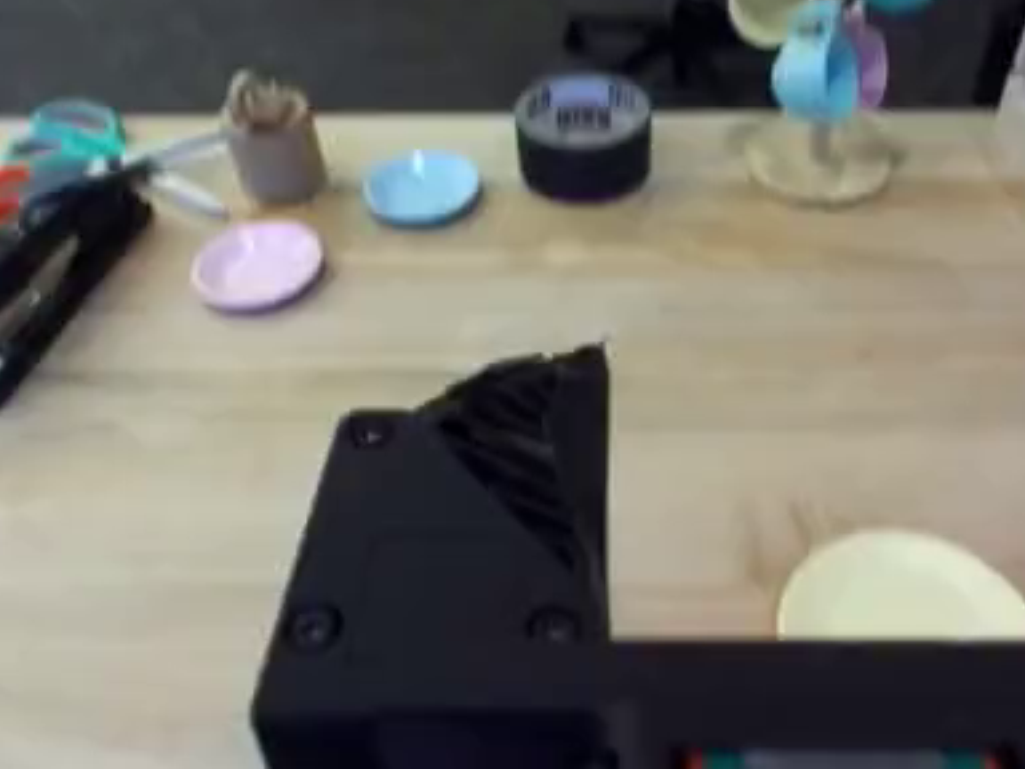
would the black tape roll at pixel (583, 113) be more than 4 cm across
Write 1 for yes and 0 for no.
1
How far from the plate at pixel (257, 265) is the black tape roll at pixel (583, 113)?
Approximately 23.9 cm.
In this picture, how far from the camera is the black tape roll at pixel (583, 113)?
67.7 cm, roughly.
